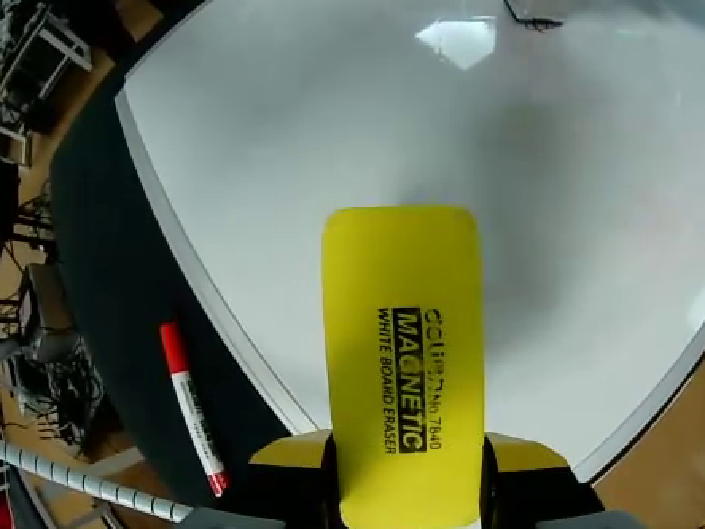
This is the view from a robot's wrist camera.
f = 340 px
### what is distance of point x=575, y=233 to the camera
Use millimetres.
171 mm.

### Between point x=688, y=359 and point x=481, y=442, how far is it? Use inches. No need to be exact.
8 in.

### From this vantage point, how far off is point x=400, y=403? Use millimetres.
85 mm.

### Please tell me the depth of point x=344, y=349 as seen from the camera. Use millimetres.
90 mm.

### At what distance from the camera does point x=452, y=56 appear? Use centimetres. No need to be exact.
20 cm.

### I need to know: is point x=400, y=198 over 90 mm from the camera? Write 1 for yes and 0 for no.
1

